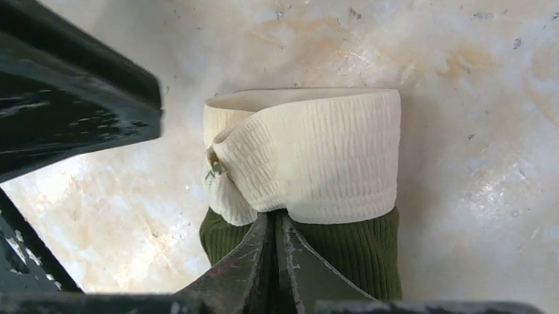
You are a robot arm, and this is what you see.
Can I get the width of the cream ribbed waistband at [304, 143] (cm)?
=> about 6.1 centimetres
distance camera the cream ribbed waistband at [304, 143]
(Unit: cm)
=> about 11.7 centimetres
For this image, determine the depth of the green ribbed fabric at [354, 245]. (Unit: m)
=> about 0.118 metres
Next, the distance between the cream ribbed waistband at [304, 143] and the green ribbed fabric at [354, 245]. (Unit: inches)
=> about 1.3 inches
